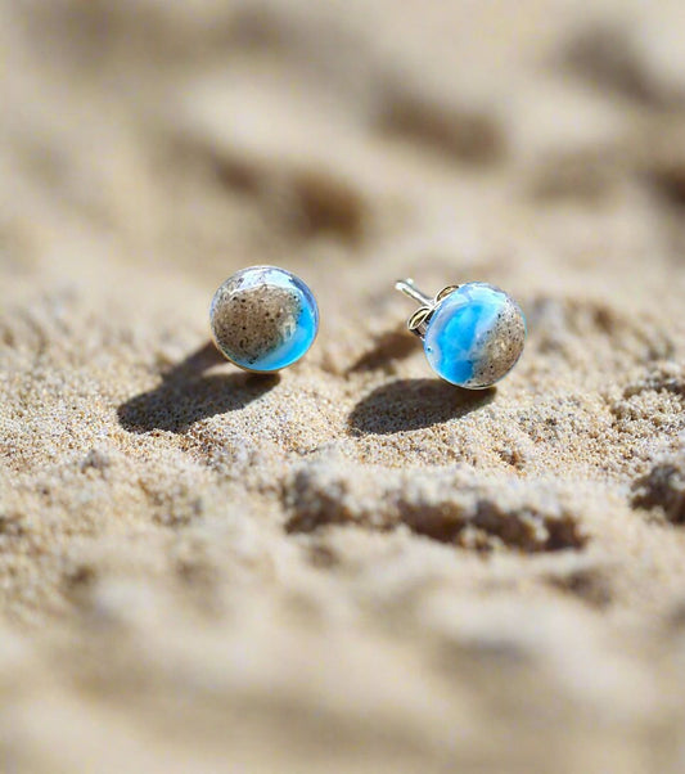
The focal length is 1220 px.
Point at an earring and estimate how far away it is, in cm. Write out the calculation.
Pixel: (468, 332)
Opposite edges: (395, 286), (517, 360)
Span in pixels = sqrt((517 - 395)**2 + (360 - 286)**2) = 143 px
Physical span ~ 1.0 cm
Depth = focal length * physical span / span in pixels = 1220 * 1.0 / 143 = 8.5 cm
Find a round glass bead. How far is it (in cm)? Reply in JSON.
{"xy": [264, 318], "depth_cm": 8.8}
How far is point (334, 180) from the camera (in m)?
0.113
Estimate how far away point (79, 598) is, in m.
0.070
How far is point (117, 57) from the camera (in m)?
0.116
